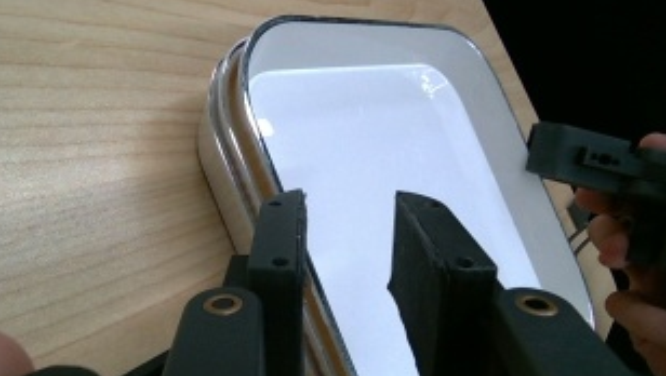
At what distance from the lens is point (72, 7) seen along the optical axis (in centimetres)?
12.5

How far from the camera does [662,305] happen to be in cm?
24.9

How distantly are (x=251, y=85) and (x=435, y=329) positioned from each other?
0.110 metres

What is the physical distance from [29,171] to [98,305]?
34 millimetres

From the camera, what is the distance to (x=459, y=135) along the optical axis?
239 millimetres

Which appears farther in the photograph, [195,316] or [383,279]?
[383,279]

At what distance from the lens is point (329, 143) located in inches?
6.91

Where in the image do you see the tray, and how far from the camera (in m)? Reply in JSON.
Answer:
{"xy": [370, 109], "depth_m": 0.201}

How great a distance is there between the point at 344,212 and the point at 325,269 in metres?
0.026

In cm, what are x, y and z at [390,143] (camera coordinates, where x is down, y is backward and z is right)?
(-1.9, -20.3, 2.4)

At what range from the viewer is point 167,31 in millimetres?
146

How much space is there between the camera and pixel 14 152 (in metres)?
0.101

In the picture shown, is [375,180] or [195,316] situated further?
[375,180]

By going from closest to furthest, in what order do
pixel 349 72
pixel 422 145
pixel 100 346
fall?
pixel 100 346 < pixel 349 72 < pixel 422 145

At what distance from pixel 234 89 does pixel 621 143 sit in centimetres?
18.3

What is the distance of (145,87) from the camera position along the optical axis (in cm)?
13.3

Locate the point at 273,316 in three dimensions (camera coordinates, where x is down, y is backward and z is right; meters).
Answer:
(0.020, -0.072, -0.009)

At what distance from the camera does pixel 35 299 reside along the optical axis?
9.4 cm
